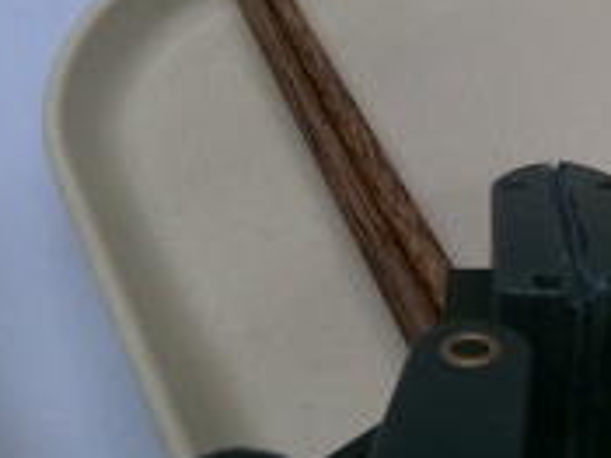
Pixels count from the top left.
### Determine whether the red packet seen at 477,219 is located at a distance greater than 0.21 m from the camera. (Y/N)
This image doesn't seem to have a red packet in it.

### In this picture, how far from the camera is the spot at 343,225 (m)? No need to be exact.
Around 0.12 m.

### Determine whether the spot at 417,225 or the spot at 473,347 is closer to the camera.
The spot at 473,347.

